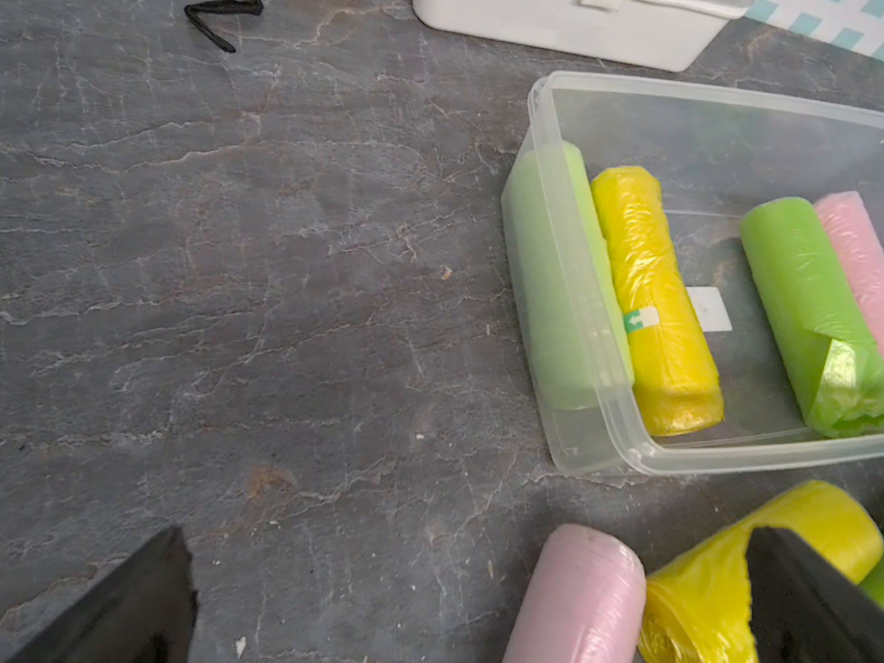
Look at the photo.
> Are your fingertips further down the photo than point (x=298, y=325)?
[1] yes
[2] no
1
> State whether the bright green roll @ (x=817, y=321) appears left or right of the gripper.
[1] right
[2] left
1
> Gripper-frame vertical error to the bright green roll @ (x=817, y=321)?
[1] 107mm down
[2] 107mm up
1
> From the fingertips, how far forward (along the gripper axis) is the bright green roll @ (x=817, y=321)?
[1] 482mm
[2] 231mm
2
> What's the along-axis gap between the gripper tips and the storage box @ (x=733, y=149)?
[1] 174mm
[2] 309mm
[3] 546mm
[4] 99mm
2
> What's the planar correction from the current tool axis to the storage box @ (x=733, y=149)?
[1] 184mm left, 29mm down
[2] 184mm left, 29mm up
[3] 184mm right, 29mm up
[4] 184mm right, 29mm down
4
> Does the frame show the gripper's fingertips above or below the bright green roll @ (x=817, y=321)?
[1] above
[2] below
2
